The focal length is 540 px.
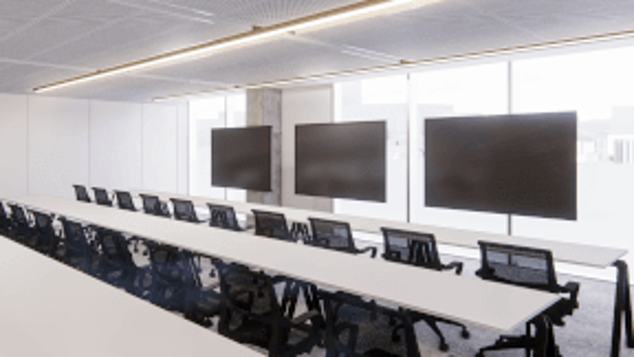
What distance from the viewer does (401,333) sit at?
231 cm

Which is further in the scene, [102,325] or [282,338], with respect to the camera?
[282,338]

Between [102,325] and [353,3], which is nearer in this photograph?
[102,325]

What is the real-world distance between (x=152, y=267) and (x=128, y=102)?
8.06 m

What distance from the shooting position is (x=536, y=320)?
2657 mm

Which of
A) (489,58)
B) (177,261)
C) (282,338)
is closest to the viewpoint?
(282,338)

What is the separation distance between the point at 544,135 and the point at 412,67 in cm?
280

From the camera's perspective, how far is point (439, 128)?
226 inches

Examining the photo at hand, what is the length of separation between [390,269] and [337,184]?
3.80 m

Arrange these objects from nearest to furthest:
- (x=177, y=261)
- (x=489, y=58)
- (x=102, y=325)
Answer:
(x=102, y=325)
(x=177, y=261)
(x=489, y=58)

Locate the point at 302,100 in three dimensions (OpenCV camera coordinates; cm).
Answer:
(-34, -136, 993)

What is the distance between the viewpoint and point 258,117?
32.6ft

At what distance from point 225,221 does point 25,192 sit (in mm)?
6064

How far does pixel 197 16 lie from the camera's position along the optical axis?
15.5ft

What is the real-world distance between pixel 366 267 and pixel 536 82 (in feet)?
16.2

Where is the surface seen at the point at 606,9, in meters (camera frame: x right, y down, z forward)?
(2.27, -1.32, 4.74)

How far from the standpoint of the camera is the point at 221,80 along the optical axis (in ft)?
28.6

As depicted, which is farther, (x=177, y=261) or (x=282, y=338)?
(x=177, y=261)

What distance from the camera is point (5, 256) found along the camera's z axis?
11.2 feet

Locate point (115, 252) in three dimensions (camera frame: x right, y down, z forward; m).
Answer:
(-1.79, 0.65, 4.55)

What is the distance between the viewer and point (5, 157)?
9.55m

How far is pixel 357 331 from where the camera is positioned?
231cm

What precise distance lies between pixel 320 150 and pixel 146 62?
8.31ft
